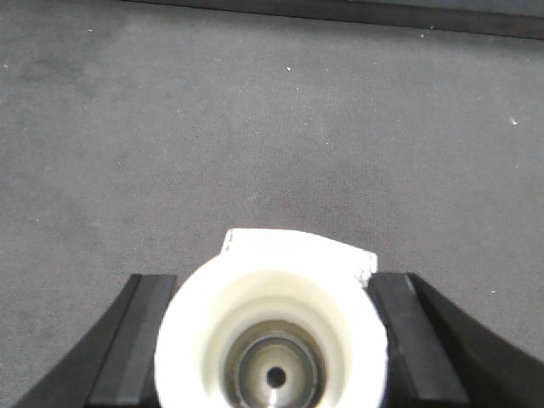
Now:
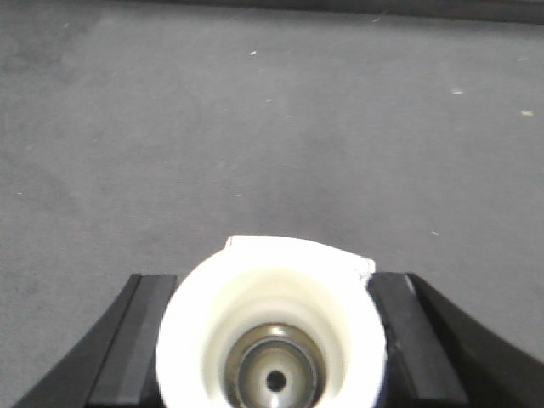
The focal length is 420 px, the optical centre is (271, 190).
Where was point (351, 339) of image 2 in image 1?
on the gripper
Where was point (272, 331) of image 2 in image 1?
moved
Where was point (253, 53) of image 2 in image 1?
[289, 68]
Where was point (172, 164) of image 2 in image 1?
[201, 193]
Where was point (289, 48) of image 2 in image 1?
[328, 63]
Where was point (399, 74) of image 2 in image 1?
[448, 98]
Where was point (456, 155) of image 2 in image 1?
[515, 196]
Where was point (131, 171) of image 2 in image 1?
[156, 199]
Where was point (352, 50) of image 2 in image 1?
[396, 69]
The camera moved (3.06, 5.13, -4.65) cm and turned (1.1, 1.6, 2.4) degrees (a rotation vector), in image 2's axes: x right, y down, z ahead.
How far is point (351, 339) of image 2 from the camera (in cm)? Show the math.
Same point in image 1: it moves with the camera, so can't triangulate
Depth by eye ≈ 8.9 cm
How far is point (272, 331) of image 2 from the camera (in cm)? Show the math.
Same point in image 1: it moved, so can't triangulate
Depth by eye ≈ 10.8 cm
